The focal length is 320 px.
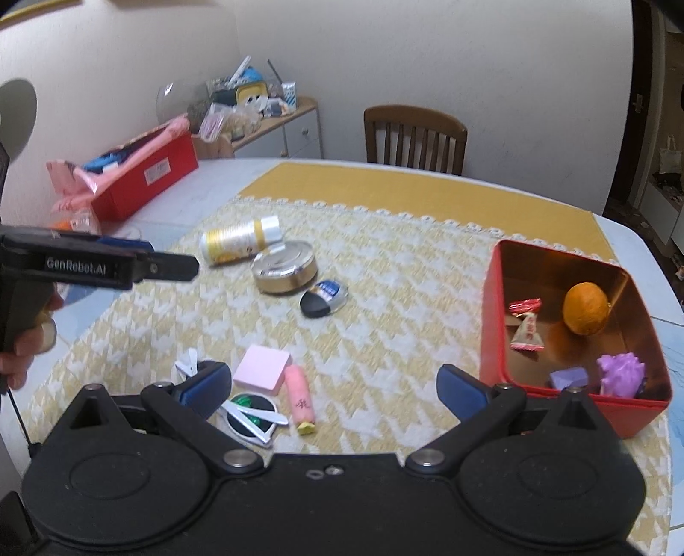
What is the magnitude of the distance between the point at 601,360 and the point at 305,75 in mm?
1356

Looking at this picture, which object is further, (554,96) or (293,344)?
(554,96)

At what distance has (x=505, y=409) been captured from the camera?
0.07m

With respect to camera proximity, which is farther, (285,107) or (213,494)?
(285,107)

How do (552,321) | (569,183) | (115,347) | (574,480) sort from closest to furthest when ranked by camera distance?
1. (574,480)
2. (552,321)
3. (115,347)
4. (569,183)

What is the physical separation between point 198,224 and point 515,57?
117.0 cm

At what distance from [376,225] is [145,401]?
1.353ft

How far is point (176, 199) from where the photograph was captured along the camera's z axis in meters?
0.61

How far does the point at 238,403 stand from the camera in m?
0.25

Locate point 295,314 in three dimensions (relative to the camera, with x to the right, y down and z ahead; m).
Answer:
(-0.042, 0.023, 0.333)

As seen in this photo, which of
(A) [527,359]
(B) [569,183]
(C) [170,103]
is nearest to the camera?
(A) [527,359]

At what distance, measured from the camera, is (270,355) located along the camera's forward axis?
0.28 metres

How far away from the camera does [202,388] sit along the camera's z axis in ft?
0.32

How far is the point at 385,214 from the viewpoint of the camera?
47.0 centimetres

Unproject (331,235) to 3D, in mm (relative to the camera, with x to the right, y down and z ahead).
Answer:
(-6, -80, 438)

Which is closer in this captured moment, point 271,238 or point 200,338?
point 200,338

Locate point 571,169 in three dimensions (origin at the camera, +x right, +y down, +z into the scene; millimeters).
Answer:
(942, -494, 942)

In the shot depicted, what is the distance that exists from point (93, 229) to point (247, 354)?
0.46 meters

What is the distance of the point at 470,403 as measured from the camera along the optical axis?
9.8 cm

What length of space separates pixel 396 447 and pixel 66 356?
40.7cm

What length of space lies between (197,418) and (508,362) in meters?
0.28

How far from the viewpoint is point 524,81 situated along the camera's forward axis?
81.3 centimetres

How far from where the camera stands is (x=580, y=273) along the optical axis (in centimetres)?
28.6
